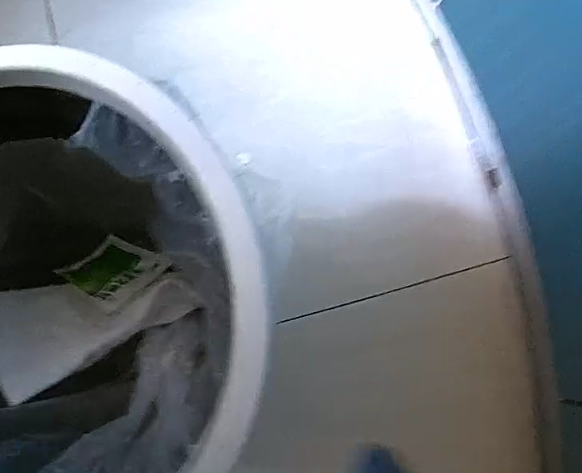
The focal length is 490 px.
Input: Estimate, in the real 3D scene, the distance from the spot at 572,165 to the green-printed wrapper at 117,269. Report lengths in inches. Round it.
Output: 13 in.
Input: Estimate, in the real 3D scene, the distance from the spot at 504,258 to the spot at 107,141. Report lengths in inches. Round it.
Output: 16 in.
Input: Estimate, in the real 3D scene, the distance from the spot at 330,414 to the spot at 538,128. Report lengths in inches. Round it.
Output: 12 in.
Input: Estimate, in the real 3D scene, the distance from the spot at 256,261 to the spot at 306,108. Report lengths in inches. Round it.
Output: 13 in.
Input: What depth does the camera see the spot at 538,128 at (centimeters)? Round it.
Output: 31 cm.
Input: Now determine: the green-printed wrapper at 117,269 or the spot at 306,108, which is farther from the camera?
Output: The spot at 306,108.
